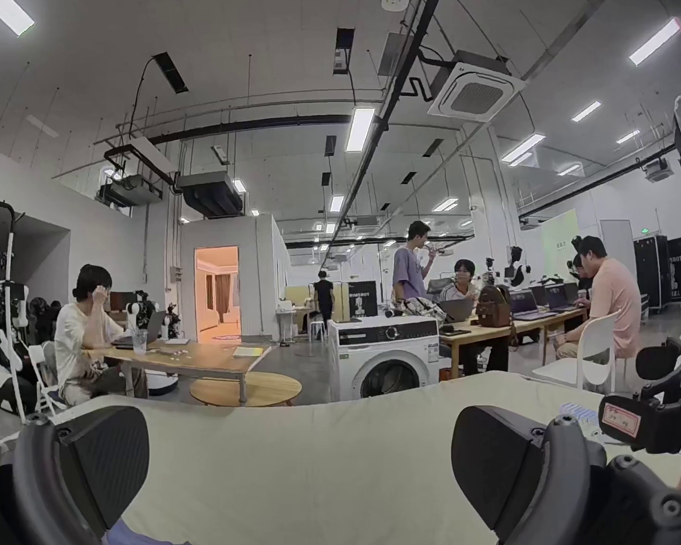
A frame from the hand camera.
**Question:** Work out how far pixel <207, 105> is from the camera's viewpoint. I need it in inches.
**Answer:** 181.2 inches

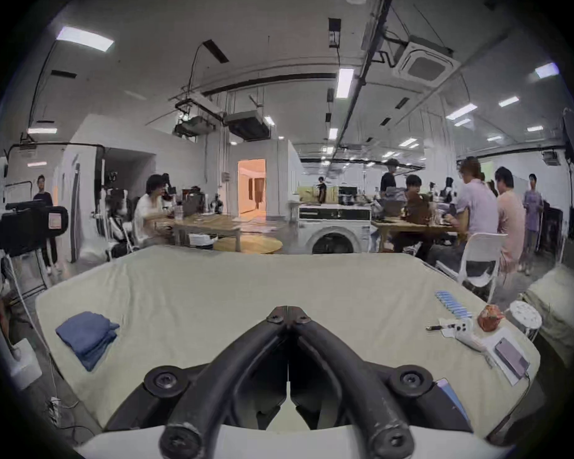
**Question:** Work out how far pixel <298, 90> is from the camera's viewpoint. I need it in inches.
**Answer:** 214.6 inches

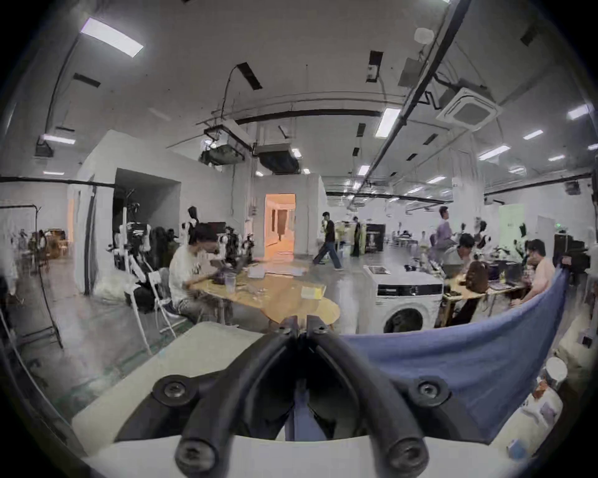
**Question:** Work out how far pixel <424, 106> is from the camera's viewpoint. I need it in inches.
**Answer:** 139.7 inches

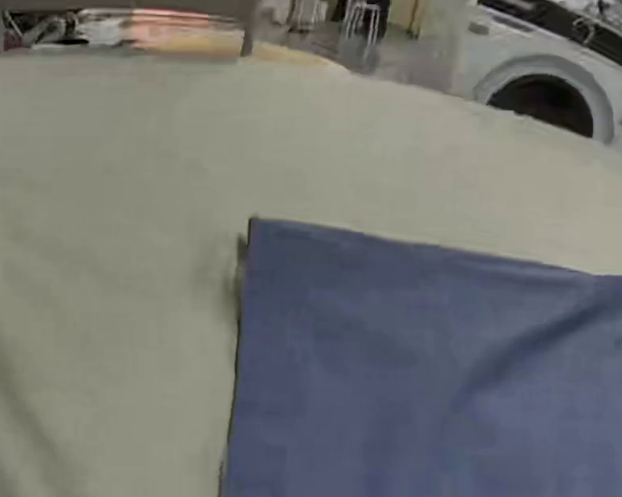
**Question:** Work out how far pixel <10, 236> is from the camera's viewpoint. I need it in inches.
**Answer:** 9.1 inches

